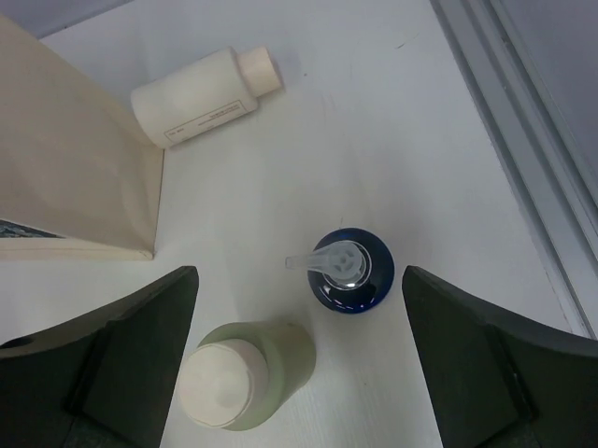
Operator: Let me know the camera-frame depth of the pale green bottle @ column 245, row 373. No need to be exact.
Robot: About 21 cm from the camera.
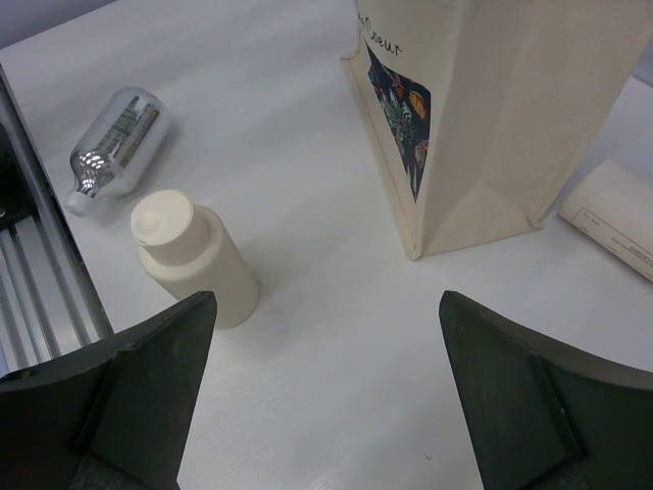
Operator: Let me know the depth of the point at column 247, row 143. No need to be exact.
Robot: About 52 cm from the camera.
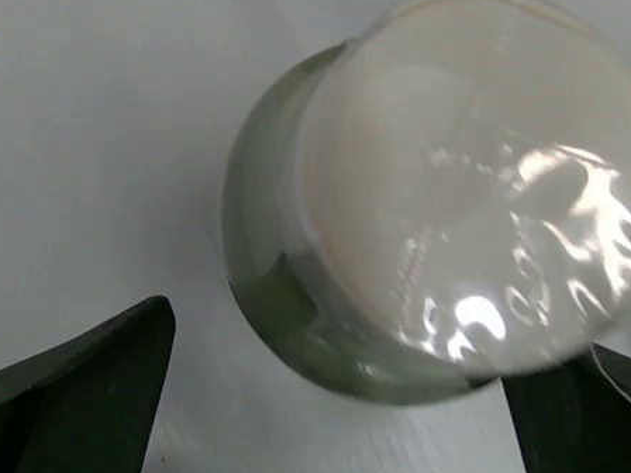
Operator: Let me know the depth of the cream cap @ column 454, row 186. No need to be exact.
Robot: About 7 cm from the camera.
